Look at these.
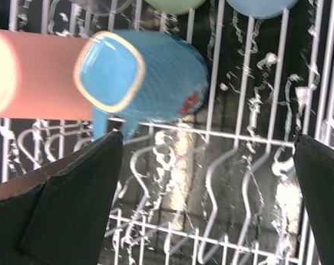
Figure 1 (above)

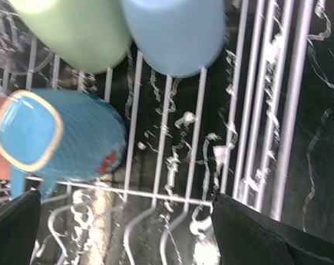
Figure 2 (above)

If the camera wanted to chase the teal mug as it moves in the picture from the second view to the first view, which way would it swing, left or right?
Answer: right
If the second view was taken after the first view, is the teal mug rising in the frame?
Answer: no
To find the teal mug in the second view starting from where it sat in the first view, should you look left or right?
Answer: left
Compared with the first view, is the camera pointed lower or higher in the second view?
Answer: higher
